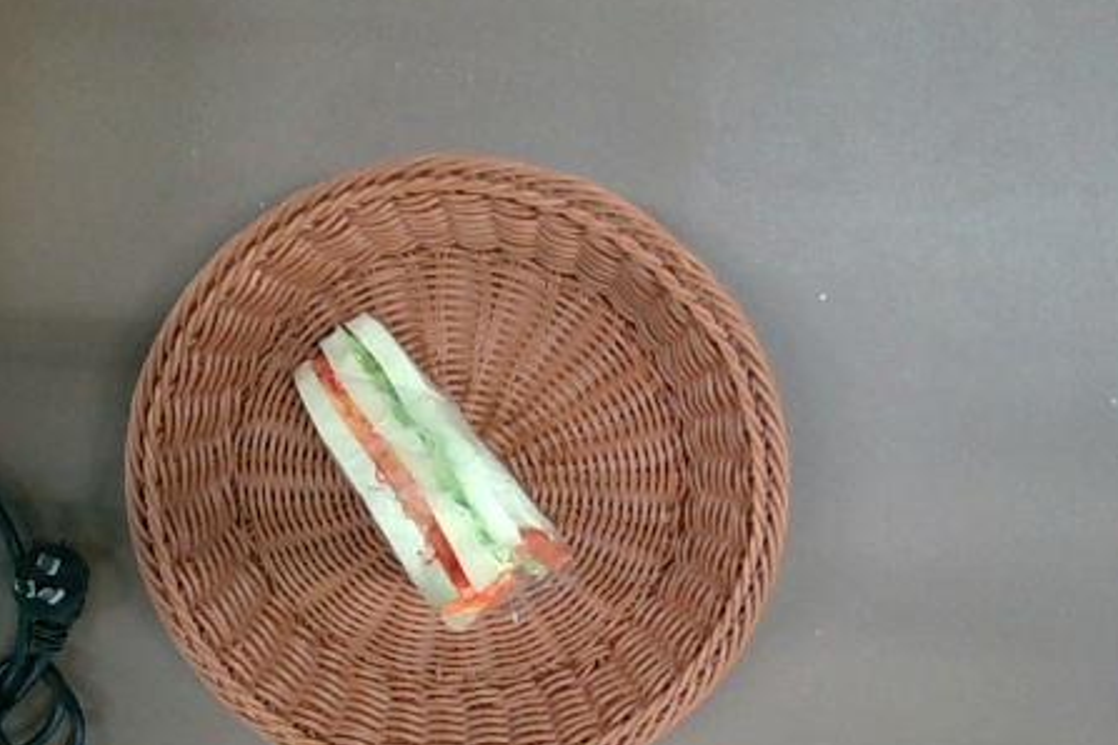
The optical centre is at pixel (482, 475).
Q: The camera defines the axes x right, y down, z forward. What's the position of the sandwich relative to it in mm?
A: (-4, 24, 365)
